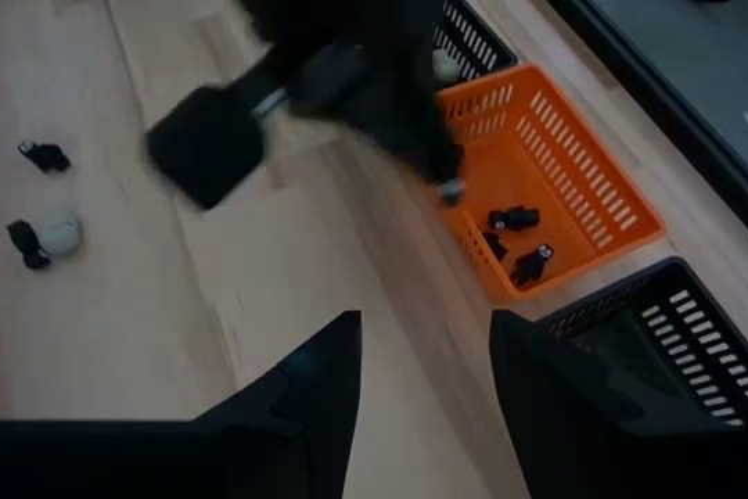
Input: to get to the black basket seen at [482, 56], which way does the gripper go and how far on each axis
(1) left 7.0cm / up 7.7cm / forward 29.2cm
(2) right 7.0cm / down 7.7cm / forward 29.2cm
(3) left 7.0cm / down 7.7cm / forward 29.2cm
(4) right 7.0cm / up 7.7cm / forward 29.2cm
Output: (4)
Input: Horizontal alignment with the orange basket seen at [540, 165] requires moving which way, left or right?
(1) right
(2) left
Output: (1)
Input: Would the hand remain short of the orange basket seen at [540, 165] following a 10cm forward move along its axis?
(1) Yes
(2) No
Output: (1)
